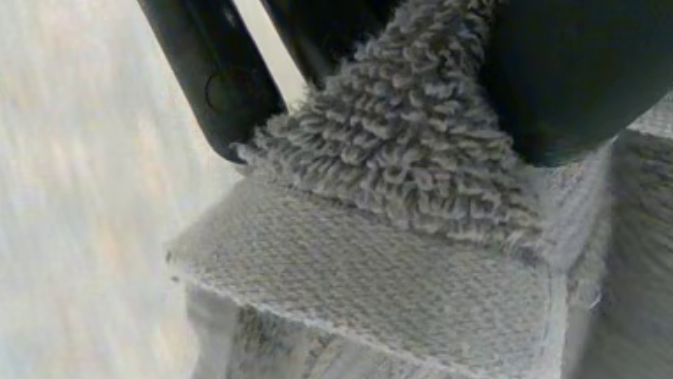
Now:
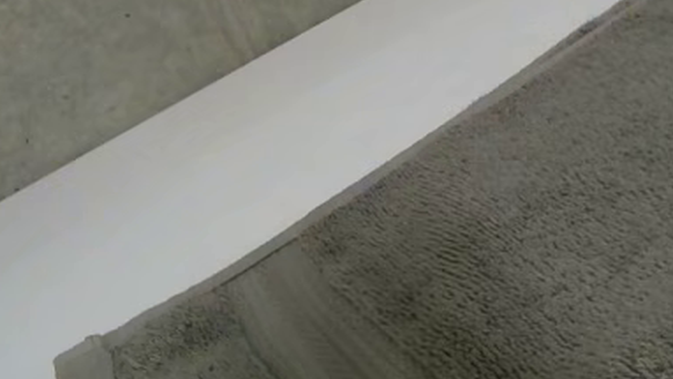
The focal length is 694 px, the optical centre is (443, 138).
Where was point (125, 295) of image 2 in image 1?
out of view
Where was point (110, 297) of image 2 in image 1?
out of view
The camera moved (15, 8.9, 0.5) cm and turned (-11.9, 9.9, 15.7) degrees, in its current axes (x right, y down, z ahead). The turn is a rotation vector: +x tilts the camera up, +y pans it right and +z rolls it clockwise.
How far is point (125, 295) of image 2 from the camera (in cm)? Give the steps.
Same point in image 1: out of view, so can't triangulate
Depth by eye ~ 39.8 cm
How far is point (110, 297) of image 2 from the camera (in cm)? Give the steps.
Same point in image 1: out of view, so can't triangulate
Depth by eye ~ 40.2 cm
